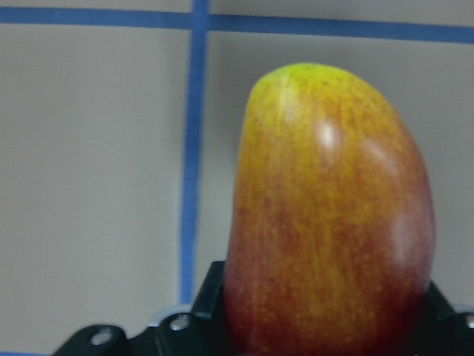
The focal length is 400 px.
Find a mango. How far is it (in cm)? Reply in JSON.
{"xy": [331, 220], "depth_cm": 11.6}
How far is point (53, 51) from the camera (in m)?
0.228
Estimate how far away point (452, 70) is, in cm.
23.3
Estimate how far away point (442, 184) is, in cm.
24.5
